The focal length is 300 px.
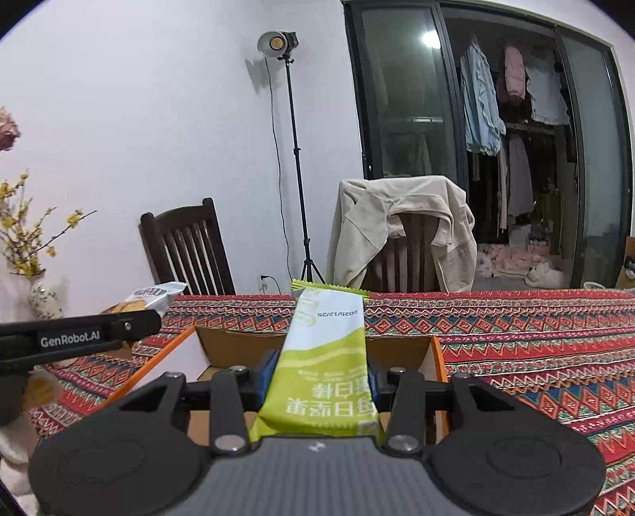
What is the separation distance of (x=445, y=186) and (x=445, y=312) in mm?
675

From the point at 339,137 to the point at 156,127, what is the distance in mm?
1150

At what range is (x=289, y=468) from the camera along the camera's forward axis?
0.160 feet

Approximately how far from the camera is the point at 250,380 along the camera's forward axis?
0.099 m

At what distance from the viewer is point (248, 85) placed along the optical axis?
1.389 m

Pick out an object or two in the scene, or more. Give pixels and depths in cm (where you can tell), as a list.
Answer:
- green bar wrapper (325, 357): 12.0 cm
- box (237, 341): 38.5 cm
- vase (43, 299)

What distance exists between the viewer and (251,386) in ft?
0.314

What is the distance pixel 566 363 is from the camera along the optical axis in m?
0.303

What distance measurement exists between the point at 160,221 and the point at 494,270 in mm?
2948

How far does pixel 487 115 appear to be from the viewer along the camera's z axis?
71.13 inches

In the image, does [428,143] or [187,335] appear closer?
[187,335]

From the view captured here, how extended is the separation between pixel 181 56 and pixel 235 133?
1.721 feet

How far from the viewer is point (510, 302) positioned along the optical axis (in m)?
0.502

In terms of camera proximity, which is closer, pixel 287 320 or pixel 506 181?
pixel 287 320

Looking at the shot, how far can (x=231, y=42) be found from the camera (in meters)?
1.168

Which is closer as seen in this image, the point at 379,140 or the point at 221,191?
the point at 221,191

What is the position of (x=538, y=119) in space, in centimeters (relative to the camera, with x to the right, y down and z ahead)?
(206.2, -156.6, 184.8)

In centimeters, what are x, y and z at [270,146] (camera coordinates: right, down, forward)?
(-29.3, -85.0, 163.1)
